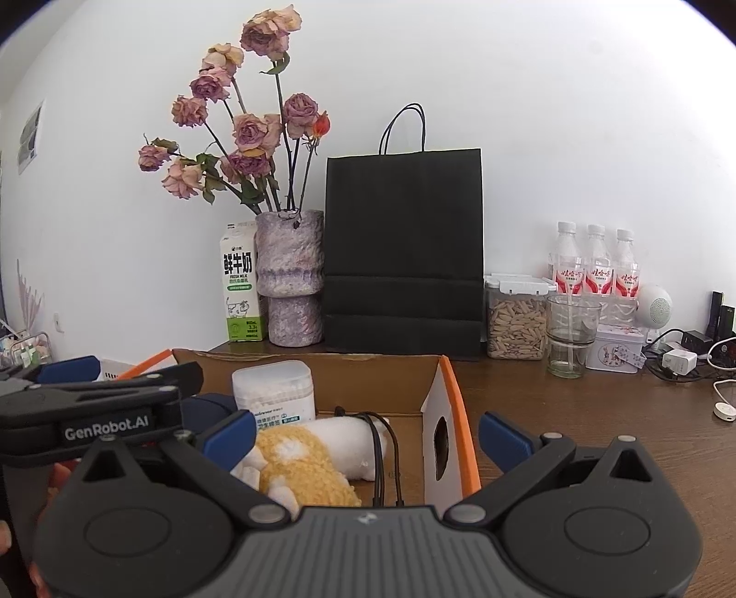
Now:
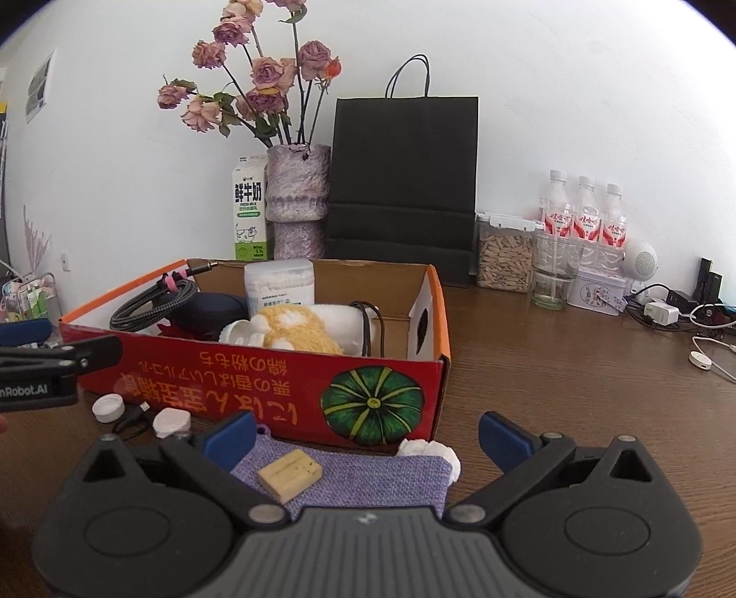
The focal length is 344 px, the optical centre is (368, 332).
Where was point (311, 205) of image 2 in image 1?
[305, 278]
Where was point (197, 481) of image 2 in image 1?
on the gripper
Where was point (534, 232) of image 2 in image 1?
[547, 295]
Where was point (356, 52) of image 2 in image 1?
[345, 103]
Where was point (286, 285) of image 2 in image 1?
[281, 399]
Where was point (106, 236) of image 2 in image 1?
[97, 300]
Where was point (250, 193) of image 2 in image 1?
[239, 265]
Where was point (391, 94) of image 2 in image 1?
[385, 150]
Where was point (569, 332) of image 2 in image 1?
[592, 407]
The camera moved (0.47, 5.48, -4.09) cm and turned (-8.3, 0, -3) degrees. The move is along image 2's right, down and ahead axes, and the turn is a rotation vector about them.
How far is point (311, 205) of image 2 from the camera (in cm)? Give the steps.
In image 1: (305, 278)
Lens distortion: too large to triangulate
Depth ≈ 59.8 cm
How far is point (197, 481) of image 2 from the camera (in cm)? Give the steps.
In image 1: it moves with the camera, so can't triangulate
Depth ≈ 6.3 cm
